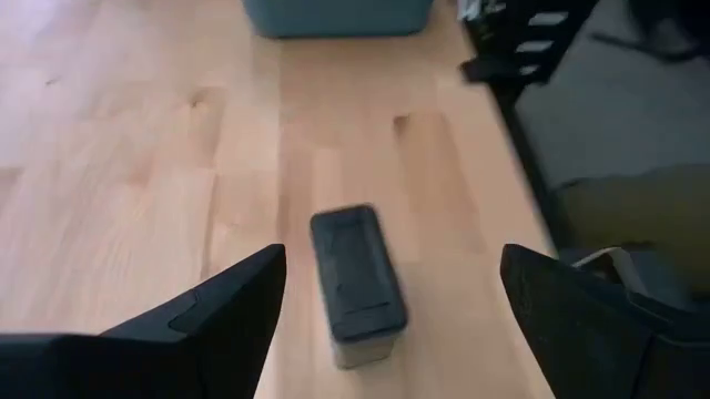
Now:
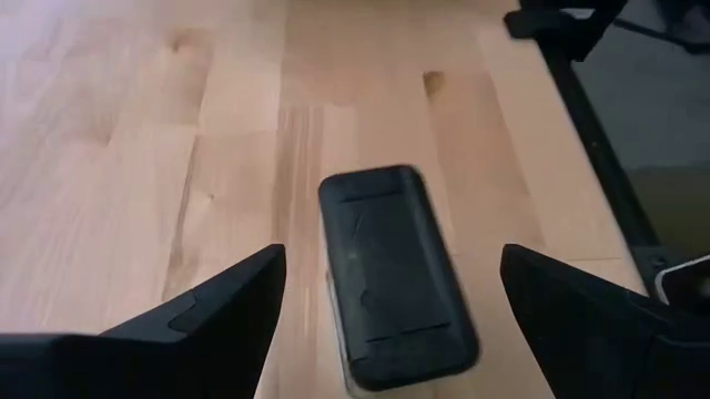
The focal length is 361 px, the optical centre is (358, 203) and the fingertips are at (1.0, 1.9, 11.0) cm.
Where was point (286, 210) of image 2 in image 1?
[288, 233]
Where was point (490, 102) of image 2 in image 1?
[447, 140]
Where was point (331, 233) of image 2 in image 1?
[317, 252]
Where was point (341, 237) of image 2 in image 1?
[324, 253]
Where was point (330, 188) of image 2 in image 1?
[317, 222]
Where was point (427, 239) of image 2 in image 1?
[377, 251]
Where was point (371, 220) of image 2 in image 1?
[342, 241]
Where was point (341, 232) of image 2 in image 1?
[325, 250]
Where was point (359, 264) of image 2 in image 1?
[335, 269]
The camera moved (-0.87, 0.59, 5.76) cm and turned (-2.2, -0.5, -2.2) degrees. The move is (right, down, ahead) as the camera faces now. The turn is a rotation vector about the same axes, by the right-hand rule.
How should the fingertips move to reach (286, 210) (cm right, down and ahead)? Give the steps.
Same point in image 1: (288, 233)
Lens distortion: small
Without the rotation = (288, 233) rotated by (2.2, 0.5, 2.2) degrees = (291, 216)
Shift in y = 216 - 210 = 6 px, too small to triangulate
Depth ~ 18.6 cm
Right of the camera = (x - centre x) * depth / focal length = (286 - 358) * 18.6 / 361 = -3.7 cm
Down from the camera = (y - centre y) * depth / focal length = (210 - 203) * 18.6 / 361 = 0.4 cm
Offset = (right, down, depth) - fingertips = (-3.7, 0.4, 18.6) - (1.0, 1.9, 11.0) = (-4.7, -1.5, 7.6) cm
Between the fingers? no
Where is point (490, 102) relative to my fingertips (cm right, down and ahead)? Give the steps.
Same point in image 1: (447, 140)
Lens distortion: small
Without the rotation = (447, 140) rotated by (2.2, 0.5, 2.2) degrees = (454, 129)
Shift in x = 454 - 490 = -36 px
Pixels from centre = 454 - 358 = 96 px
Depth = (focal length * move right - pixels from centre * move ahead) / shift = (361 * (-0.87) - 96 * 5.76) / (-36) = (-314.07 - 552.96) / (-36) = -867.03 / (-36) = 24.1 cm
Right of the camera = (x - centre x) * depth / focal length = (490 - 358) * 24.1 / 361 = 8.8 cm
Down from the camera = (y - centre y) * depth / focal length = (102 - 203) * 24.1 / 361 = -6.7 cm
Offset = (right, down, depth) - fingertips = (8.8, -6.7, 24.1) - (1.0, 1.9, 11.0) = (7.8, -8.6, 13.1) cm
Between the fingers? no
